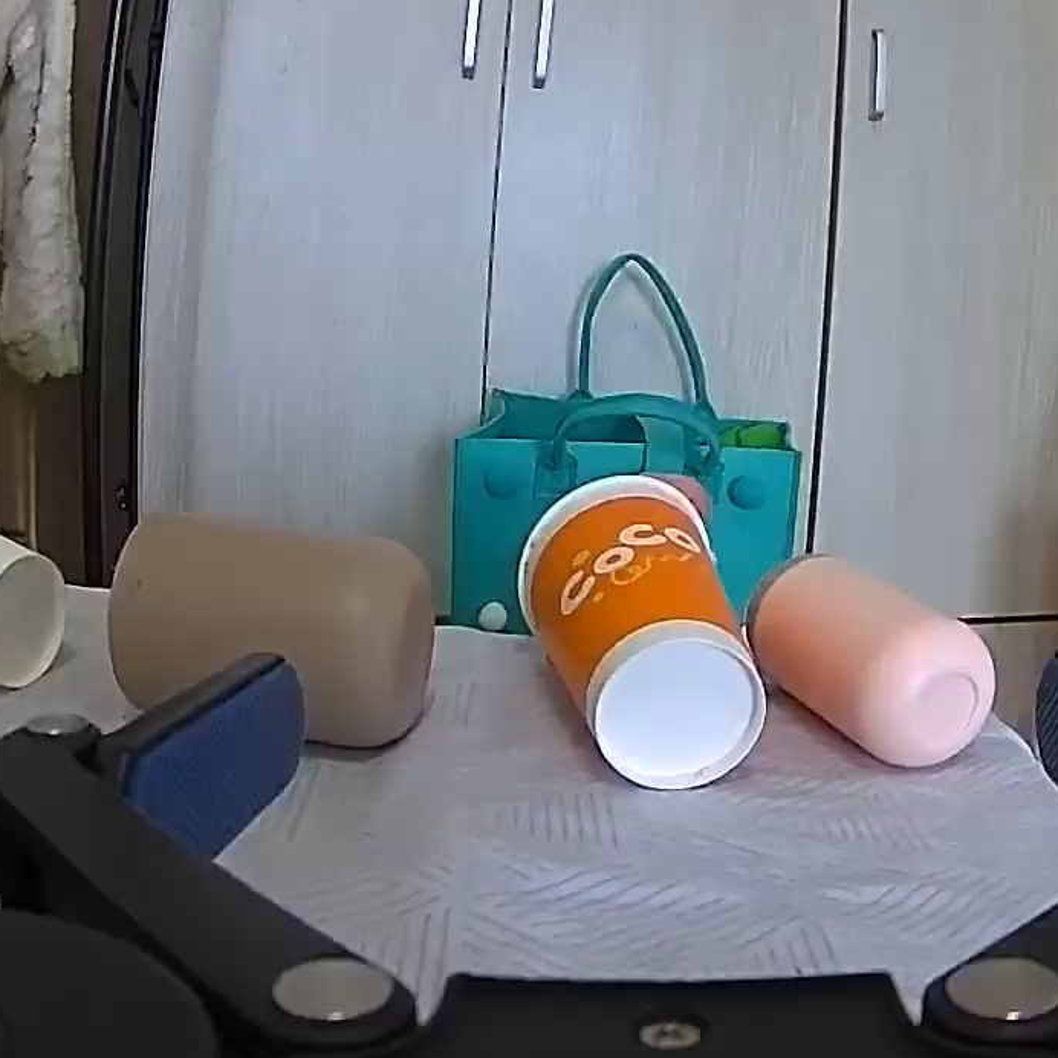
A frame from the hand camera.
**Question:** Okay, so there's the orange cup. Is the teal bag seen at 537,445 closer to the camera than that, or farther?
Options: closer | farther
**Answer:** farther

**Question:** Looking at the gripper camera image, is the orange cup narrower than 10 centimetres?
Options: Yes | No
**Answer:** Yes

